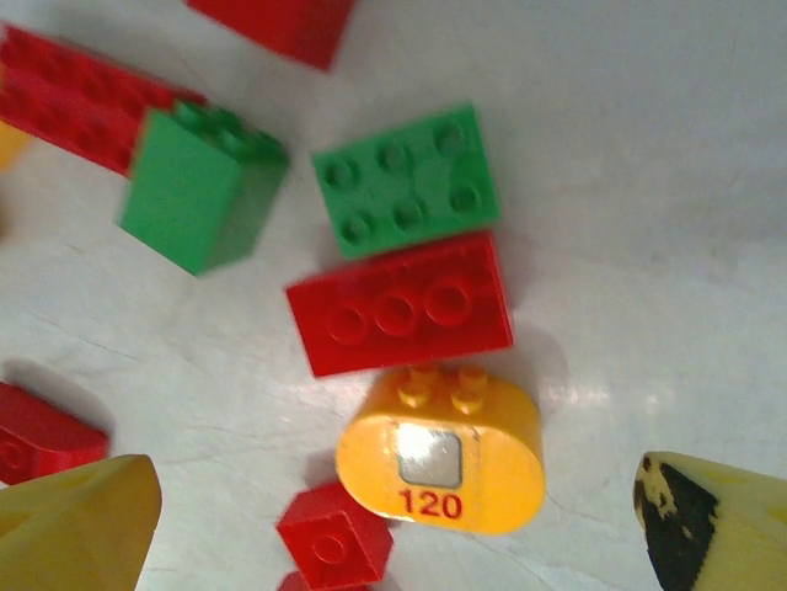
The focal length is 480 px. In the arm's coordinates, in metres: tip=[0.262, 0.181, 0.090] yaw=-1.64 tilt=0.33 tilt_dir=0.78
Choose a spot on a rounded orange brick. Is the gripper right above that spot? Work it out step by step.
Rounded orange brick: at (440, 450)
Spot straight below the gripper: (439, 372)
Offset right in the image ~ 0.002 m
Offset up in the image ~ -0.022 m
Image right, in the arm's axes = (cos(yaw), sin(yaw)) = (cos(-1.64), sin(-1.64)) = (-0.069, -0.998)
Image up, in the arm's axes = (-sin(yaw), cos(yaw)) = (0.998, -0.069)
Move = offset right * image right + offset up * image up = 0.002 * (-0.069, -0.998) + (-0.022) * (0.998, -0.069) = (-0.022, 0.000) m
New position = tip + move = (0.262, 0.181) + (-0.022, 0.000) = (0.240, 0.181) m
Distance to move = sqrt((-0.022)**2 + 0.000**2) = 0.022 m
Lined up (within 0.02 m)? 0.022 >= 0.02, so no
